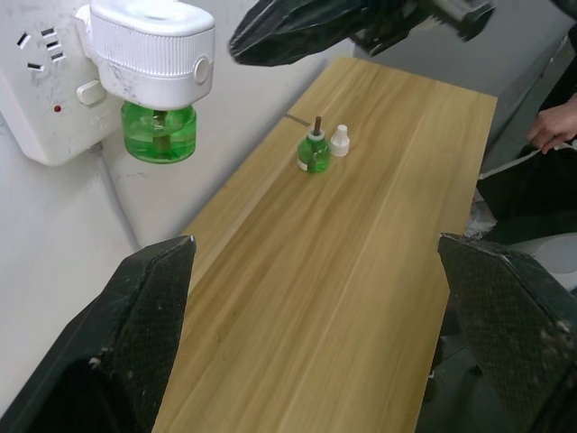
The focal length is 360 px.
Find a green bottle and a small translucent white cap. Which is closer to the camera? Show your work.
Green bottle: at (159, 137), depth ≈ 20.5 cm
Small translucent white cap: at (339, 142), depth ≈ 47.0 cm
Comparison: 20.5 < 47.0
Closer to the camera: green bottle
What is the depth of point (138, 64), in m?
0.173
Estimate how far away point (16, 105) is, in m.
0.171
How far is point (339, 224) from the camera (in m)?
0.421
